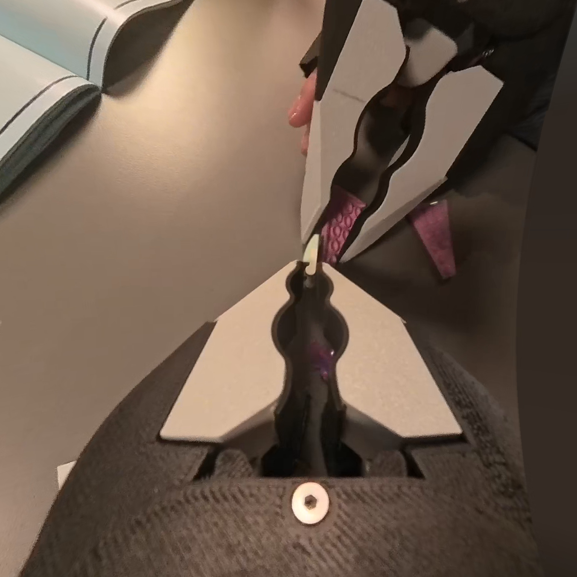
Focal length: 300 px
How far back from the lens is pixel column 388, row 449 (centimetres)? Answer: 6.3 centimetres or so.
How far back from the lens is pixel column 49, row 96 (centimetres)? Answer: 14.7 centimetres or so.
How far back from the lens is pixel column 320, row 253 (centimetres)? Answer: 15.9 centimetres or so.
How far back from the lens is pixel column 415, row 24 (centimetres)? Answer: 12.9 centimetres or so.
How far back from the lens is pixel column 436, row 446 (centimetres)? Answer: 6.0 centimetres or so.
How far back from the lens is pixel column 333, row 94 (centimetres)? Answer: 12.9 centimetres or so.
